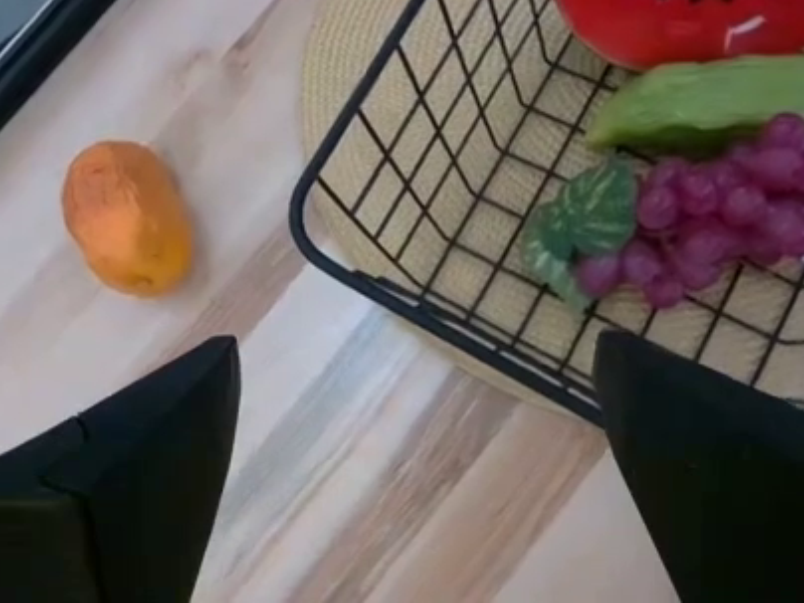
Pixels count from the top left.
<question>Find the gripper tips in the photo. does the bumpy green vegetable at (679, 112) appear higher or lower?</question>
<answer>Higher.</answer>
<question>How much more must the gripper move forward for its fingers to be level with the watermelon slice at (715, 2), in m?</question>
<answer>0.218 m.</answer>
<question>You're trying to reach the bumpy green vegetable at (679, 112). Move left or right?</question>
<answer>Right.</answer>
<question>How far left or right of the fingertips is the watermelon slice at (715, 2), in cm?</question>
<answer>15.4 cm right.</answer>
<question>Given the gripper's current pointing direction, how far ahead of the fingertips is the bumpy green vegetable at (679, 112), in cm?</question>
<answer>20.2 cm.</answer>
